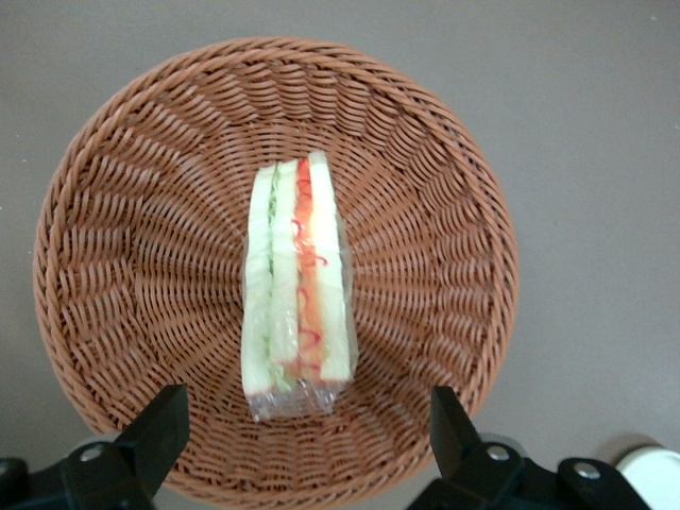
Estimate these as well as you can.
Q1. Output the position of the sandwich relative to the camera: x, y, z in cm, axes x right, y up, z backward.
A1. (-2.2, -1.3, -19.7)

